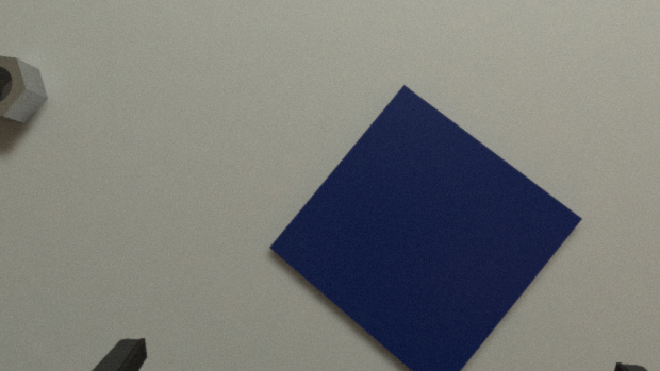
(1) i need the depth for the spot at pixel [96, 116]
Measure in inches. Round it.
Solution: about 6 in
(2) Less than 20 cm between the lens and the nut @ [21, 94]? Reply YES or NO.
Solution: YES
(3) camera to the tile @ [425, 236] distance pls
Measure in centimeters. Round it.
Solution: about 13 cm
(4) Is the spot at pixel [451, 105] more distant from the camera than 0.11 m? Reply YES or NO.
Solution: YES
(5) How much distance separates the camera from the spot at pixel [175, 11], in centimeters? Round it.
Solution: about 15 cm
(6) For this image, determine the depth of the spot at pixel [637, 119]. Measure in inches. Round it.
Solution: about 5 in
